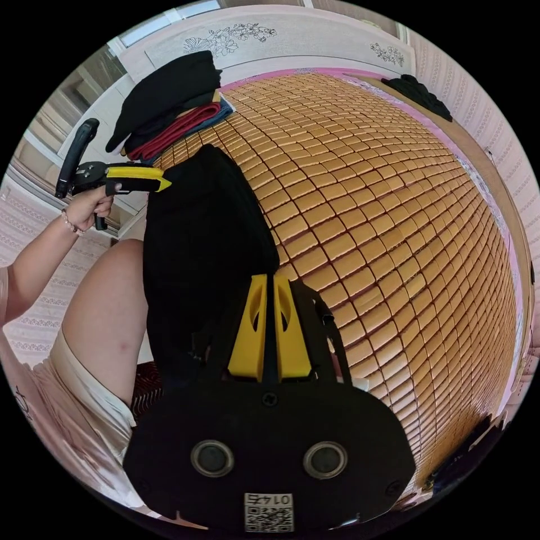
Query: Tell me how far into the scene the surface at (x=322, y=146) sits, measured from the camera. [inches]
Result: 9.2
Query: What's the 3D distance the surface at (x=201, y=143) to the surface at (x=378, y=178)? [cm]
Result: 40.5
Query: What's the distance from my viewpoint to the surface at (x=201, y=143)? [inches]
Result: 11.5
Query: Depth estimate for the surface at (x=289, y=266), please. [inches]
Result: 7.8
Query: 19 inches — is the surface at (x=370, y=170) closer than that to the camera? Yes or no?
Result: Yes.
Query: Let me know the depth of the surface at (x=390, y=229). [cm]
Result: 18.7
